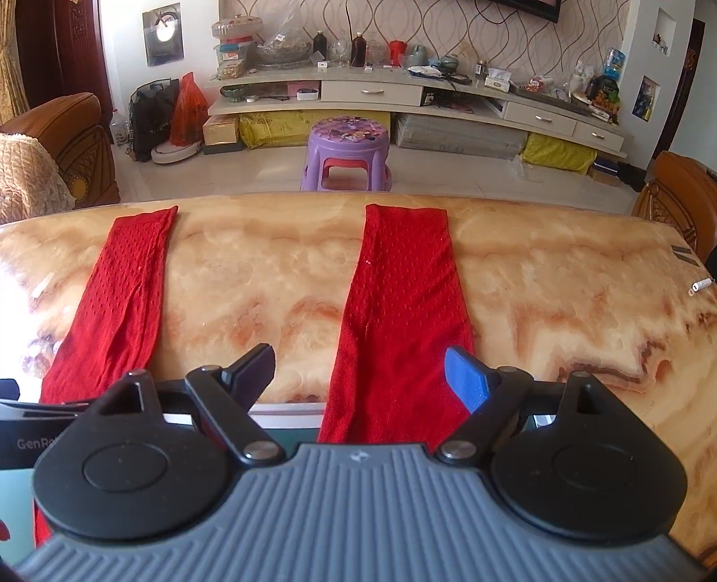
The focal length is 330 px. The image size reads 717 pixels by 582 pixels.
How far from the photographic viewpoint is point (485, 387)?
9.5 cm

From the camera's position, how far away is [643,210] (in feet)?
3.43

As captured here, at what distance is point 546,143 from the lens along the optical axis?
1.53 metres

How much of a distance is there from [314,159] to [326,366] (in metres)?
0.91

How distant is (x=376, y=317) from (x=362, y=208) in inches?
6.34

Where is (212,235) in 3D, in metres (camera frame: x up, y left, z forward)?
(0.051, 0.166, 0.344)

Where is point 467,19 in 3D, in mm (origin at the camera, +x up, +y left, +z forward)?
(1397, -560, 1307)

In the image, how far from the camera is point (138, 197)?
122.8 cm

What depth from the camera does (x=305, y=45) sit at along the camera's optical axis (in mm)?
1297

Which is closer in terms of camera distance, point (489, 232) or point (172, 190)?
point (489, 232)

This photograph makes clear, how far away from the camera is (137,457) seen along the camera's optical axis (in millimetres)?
47

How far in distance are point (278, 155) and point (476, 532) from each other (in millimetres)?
1608

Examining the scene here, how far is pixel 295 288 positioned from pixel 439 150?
1.50 meters

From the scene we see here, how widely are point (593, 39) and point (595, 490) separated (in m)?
2.44

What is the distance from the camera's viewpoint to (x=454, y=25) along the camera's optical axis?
4.393ft

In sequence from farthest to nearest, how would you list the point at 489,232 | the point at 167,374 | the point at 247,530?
the point at 489,232, the point at 167,374, the point at 247,530

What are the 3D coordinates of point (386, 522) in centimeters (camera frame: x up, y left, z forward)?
(-3.7, -0.4, 4.1)

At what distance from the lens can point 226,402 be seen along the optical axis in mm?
75

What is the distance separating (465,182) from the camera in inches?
55.32

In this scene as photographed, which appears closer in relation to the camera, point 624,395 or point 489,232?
point 624,395

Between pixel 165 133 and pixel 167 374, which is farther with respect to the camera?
pixel 165 133

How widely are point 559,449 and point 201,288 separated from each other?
0.31 metres

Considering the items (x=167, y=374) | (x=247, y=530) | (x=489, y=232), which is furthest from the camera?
(x=489, y=232)
